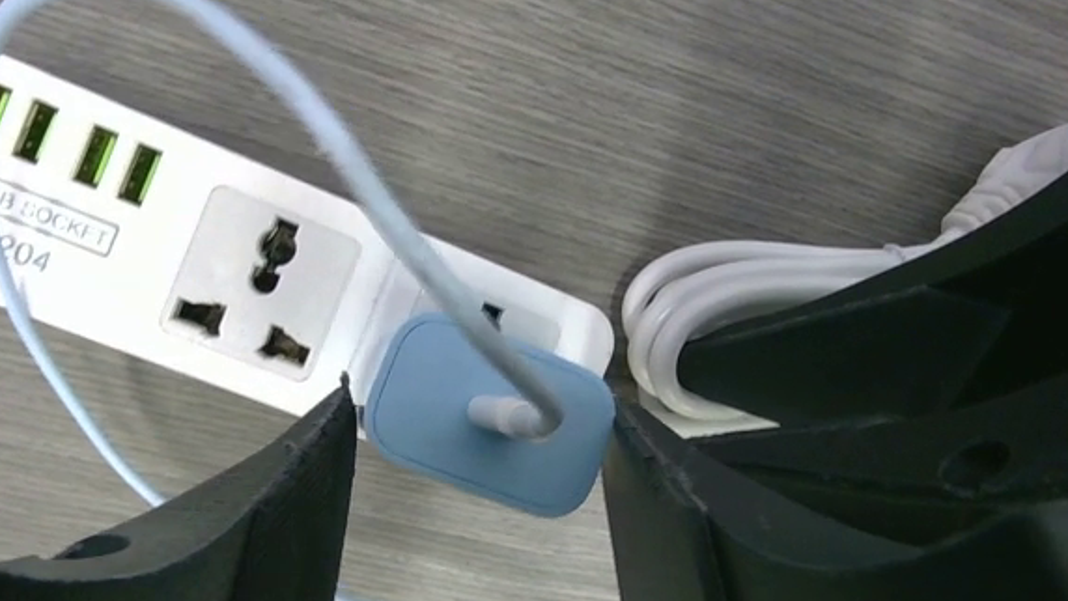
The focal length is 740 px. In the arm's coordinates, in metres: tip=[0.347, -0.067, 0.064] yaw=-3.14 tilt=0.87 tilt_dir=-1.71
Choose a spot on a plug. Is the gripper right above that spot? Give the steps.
Plug: pixel (434, 374)
Where the gripper would land: (483, 412)
Offset right in the picture ≈ -0.013 m
Offset up in the picture ≈ 0.010 m
Picture right, in the arm's axes = (cos(yaw), sin(yaw)) = (cos(-3.14), sin(-3.14)) = (-1.000, -0.002)
Picture up, in the arm's axes = (-sin(yaw), cos(yaw)) = (0.002, -1.000)
Move = offset right · picture right + offset up · picture up = -0.013 · (-1.000, -0.002) + 0.010 · (0.002, -1.000) = (0.013, -0.010) m
Target = tip + move = (0.347, -0.067) + (0.013, -0.010) = (0.360, -0.077) m
Distance to move = √(0.013² + (-0.010)²) = 0.016 m
Lined up (within 0.02 m)? 0.016 < 0.02, so yes
